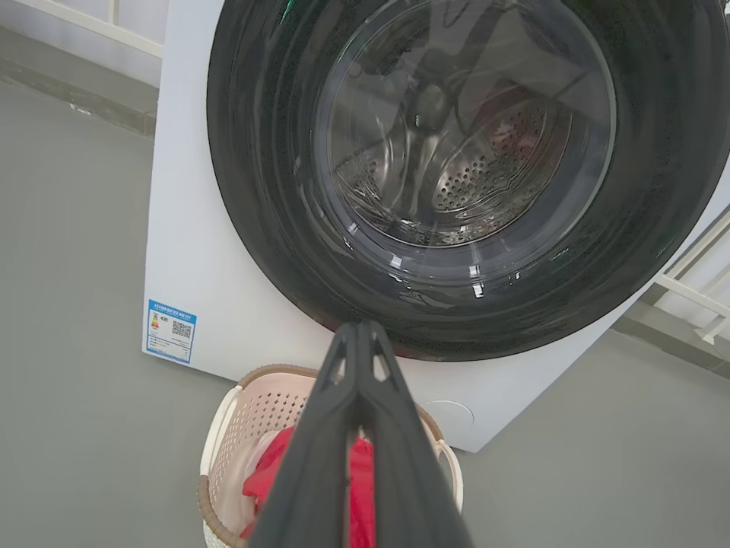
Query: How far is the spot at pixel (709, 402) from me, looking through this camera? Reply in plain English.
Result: From the viewpoint of this photo, the spot at pixel (709, 402) is 105.8 centimeters away.
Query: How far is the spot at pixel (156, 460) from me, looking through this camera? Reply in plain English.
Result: From the viewpoint of this photo, the spot at pixel (156, 460) is 44.8 centimeters away.
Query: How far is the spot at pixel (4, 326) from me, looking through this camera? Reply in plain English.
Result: From the viewpoint of this photo, the spot at pixel (4, 326) is 49.7 centimeters away.
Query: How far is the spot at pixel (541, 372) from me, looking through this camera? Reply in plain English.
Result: From the viewpoint of this photo, the spot at pixel (541, 372) is 50.0 centimeters away.
